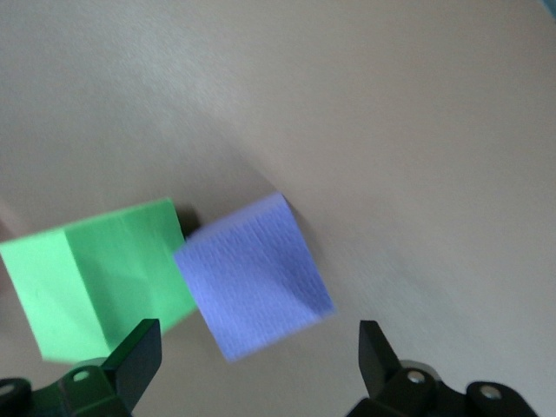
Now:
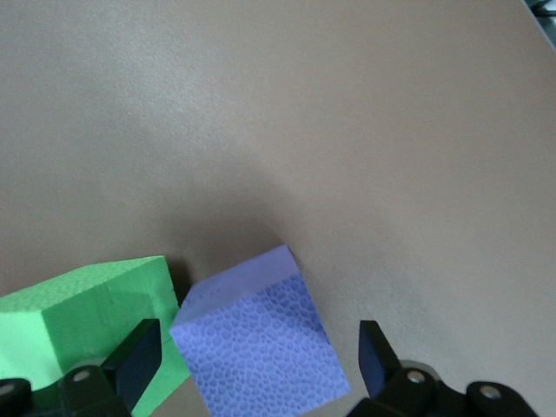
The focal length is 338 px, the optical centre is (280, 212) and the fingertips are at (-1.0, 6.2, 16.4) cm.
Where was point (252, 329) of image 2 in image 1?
[245, 254]
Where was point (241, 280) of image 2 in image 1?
[237, 216]
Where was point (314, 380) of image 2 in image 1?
[303, 302]
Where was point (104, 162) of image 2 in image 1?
[112, 118]
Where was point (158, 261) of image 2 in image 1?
[166, 203]
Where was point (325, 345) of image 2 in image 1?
[313, 271]
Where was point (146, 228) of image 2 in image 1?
[152, 179]
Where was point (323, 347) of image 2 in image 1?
[311, 272]
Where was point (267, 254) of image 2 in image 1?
[263, 199]
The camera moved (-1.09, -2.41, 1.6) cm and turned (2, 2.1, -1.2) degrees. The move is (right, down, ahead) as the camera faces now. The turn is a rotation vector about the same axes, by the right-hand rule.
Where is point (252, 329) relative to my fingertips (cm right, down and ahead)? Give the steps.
Same point in image 1: (245, 254)
Lens distortion: small
Corrected for the turn = (245, 254) rotated by (-2, -2.1, 1.2) degrees = (231, 265)
Shift in y = 265 - 329 = -64 px
Pixels from centre = 265 - 212 = 53 px
Depth = (focal length × move down - pixels from centre × move ahead) / shift = (338 × (-2.41) - 53 × 1.6) / (-64) = (-814.58 - 84.8) / (-64) = -899.38 / (-64) = 14.1 cm
Right of the camera = (x - centre x) × depth / focal length = (252 - 280) × 14.1 / 338 = -1.2 cm
Down from the camera = (y - centre y) × depth / focal length = (329 - 212) × 14.1 / 338 = 4.9 cm
From the fingertips = (right, down, depth) - fingertips = (-1.2, 4.9, 14.1) - (-1.0, 6.2, 16.4) = (-0.2, -1.3, -2.3) cm
Would the fingertips close on that exact spot? maybe
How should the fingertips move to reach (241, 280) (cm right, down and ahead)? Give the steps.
Same point in image 1: (237, 216)
Lens distortion: small
Corrected for the turn = (237, 216) rotated by (-2, -2.1, 1.2) degrees = (224, 227)
Shift in y = 227 - 280 = -53 px
Pixels from centre = 227 - 212 = 15 px
Depth = (focal length × move down - pixels from centre × move ahead) / shift = (338 × (-2.41) - 15 × 1.6) / (-53) = (-814.58 - 24) / (-53) = -838.58 / (-53) = 15.8 cm
Right of the camera = (x - centre x) × depth / focal length = (241 - 280) × 15.8 / 338 = -1.8 cm
Down from the camera = (y - centre y) × depth / focal length = (280 - 212) × 15.8 / 338 = 3.2 cm
From the fingertips = (right, down, depth) - fingertips = (-1.8, 3.2, 15.8) - (-1.0, 6.2, 16.4) = (-0.8, -3.0, -0.6) cm
Would the fingertips close on that exact spot? no
